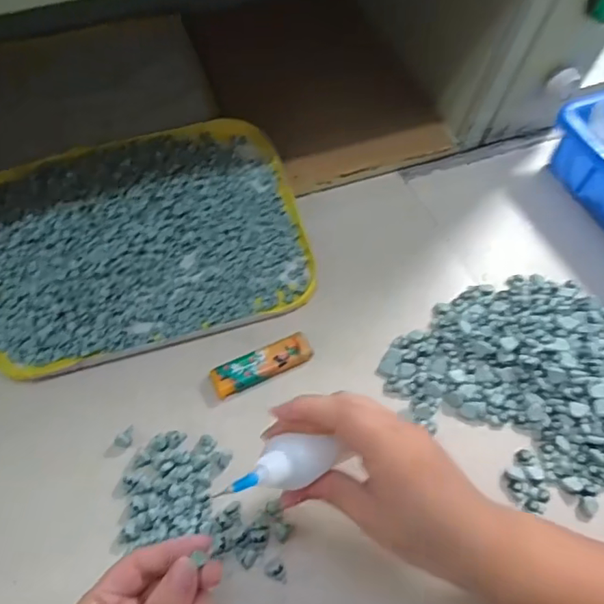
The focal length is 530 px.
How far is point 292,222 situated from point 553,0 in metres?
0.257

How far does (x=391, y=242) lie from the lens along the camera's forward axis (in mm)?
492

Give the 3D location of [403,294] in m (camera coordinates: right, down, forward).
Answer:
(0.083, -0.007, 0.468)

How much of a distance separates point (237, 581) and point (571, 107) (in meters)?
0.473

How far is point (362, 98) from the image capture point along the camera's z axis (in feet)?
1.826

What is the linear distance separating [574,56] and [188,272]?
38.4 cm

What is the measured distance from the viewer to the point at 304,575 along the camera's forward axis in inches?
13.40

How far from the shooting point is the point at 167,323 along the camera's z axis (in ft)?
1.343

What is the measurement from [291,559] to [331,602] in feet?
0.108

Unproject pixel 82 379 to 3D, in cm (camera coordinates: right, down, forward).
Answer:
(-17.0, 6.0, 38.5)

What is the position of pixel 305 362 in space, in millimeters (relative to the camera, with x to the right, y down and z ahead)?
(0, 46, 413)

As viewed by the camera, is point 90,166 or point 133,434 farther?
point 90,166

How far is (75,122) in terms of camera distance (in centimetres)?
50.7

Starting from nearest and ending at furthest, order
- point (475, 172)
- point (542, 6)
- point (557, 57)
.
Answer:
point (542, 6) → point (557, 57) → point (475, 172)

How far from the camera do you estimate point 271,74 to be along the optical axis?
0.530 meters

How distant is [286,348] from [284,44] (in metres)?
0.315

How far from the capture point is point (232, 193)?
0.466m

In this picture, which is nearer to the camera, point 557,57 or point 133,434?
point 133,434

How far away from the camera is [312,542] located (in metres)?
0.348

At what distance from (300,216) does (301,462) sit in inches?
10.34

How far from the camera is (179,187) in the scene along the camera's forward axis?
45.6 cm

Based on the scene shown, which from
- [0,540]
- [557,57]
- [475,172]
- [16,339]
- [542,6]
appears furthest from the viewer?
[475,172]
